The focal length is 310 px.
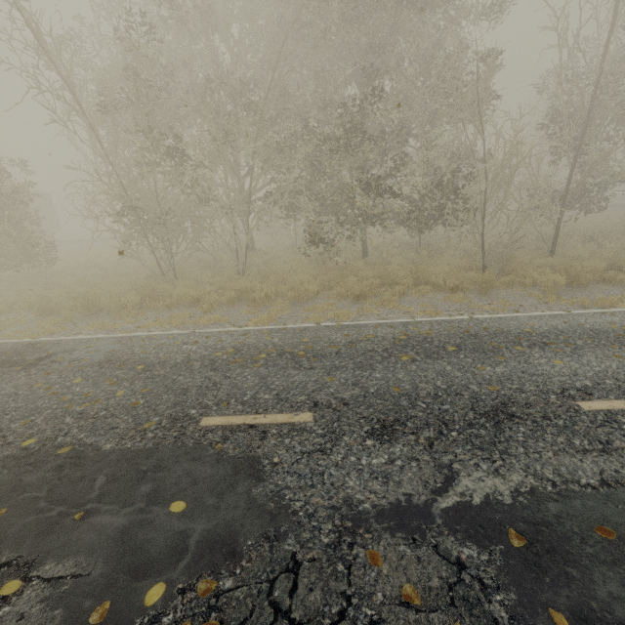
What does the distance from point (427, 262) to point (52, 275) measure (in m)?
17.3

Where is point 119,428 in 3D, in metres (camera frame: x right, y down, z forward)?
(-2.59, 1.55, 4.20)

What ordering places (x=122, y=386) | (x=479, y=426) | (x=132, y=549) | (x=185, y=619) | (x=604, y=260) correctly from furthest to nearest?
(x=604, y=260) > (x=122, y=386) > (x=479, y=426) > (x=132, y=549) > (x=185, y=619)

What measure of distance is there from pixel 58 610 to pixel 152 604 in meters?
0.72

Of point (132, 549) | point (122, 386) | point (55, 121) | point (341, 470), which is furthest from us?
point (55, 121)

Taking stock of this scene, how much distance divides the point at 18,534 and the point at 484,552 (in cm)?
413

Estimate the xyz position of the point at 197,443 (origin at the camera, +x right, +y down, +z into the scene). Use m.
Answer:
(-1.41, 1.61, 3.83)

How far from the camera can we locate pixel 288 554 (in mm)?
2592

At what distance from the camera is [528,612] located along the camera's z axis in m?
2.16

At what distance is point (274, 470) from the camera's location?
11.1 ft

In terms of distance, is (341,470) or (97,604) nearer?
(97,604)

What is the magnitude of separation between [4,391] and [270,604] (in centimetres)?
585

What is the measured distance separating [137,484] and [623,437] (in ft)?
17.7

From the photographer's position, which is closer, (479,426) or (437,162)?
(479,426)

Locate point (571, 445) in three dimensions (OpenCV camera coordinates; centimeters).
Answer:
(287, 147, 346)

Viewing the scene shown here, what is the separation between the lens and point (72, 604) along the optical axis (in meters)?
2.36

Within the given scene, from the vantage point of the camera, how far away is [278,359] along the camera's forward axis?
5820 mm

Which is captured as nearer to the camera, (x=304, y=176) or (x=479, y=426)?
(x=479, y=426)

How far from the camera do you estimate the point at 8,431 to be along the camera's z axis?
428cm

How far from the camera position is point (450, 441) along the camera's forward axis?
3.62 m

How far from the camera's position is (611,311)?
7.30 meters

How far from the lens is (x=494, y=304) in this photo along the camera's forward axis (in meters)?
8.70
